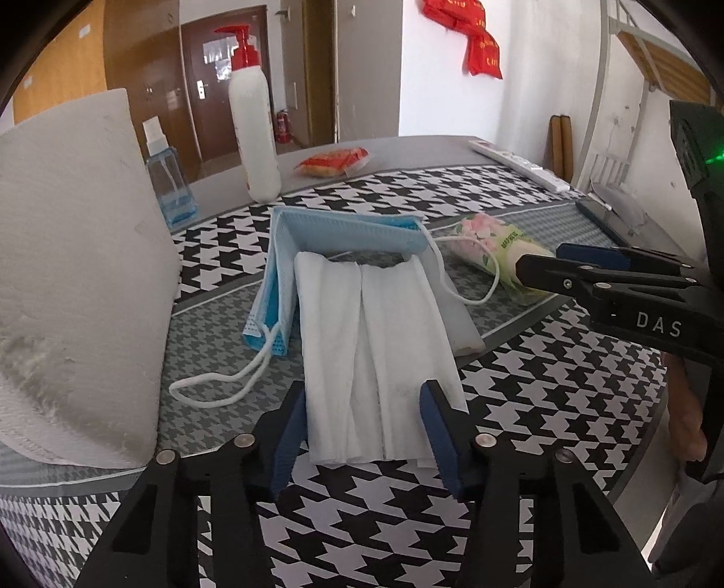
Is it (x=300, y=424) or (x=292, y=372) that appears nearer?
(x=300, y=424)

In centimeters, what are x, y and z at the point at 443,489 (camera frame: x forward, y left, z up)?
(10.1, -3.5, -7.6)

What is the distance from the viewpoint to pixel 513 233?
156 millimetres

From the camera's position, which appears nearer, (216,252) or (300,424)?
(300,424)

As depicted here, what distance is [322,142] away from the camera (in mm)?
2330

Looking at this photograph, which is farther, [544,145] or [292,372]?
[544,145]

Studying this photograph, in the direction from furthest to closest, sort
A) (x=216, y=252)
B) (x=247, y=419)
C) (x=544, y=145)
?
(x=544, y=145)
(x=216, y=252)
(x=247, y=419)

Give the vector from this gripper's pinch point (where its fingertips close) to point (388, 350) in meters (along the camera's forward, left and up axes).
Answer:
(0.005, -0.012, 0.017)

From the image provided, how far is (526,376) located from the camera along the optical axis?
13.5 centimetres

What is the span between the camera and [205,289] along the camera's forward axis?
18.1 centimetres

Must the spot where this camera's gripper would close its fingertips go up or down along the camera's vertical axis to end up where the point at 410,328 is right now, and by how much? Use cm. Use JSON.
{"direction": "up", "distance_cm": 2.8}

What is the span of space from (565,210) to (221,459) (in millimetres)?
412

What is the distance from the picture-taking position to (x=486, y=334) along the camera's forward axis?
0.154 metres

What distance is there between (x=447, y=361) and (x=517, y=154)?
6.740 ft

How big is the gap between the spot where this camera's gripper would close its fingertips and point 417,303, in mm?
54

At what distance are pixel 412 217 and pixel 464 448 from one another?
0.124 meters

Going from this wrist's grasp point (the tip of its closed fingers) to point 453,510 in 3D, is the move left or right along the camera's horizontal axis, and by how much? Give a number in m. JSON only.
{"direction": "right", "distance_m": 0.039}

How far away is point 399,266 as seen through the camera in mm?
169

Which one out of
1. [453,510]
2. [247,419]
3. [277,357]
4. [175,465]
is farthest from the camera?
[277,357]

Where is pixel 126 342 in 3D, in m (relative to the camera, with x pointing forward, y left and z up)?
(0.102, 0.120, -0.014)

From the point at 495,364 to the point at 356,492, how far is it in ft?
0.322

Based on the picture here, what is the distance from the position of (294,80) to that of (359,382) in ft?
10.727

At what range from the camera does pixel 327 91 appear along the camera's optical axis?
6.355 feet

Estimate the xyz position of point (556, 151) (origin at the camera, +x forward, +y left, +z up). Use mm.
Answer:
(1499, -1500, 1274)

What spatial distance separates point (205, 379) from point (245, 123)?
0.220 m

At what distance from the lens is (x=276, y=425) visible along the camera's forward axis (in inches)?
3.29

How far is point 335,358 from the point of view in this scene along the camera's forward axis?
127mm
